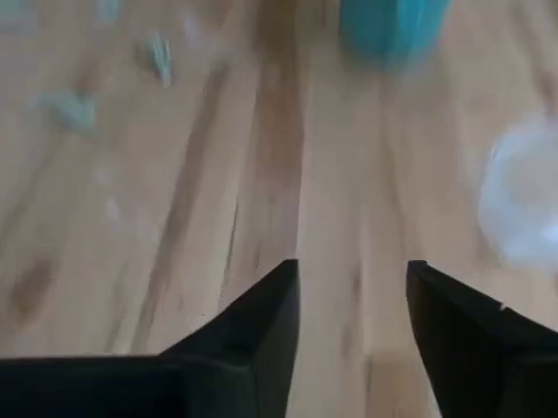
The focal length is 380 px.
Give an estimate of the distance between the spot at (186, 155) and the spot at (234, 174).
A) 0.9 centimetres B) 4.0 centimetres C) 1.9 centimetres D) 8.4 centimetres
B) 4.0 centimetres
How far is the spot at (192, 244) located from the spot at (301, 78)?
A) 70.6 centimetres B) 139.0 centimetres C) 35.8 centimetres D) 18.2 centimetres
D) 18.2 centimetres
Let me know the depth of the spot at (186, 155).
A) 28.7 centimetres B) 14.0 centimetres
A) 28.7 centimetres
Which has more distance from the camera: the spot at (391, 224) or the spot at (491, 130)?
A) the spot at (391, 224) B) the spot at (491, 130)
B) the spot at (491, 130)
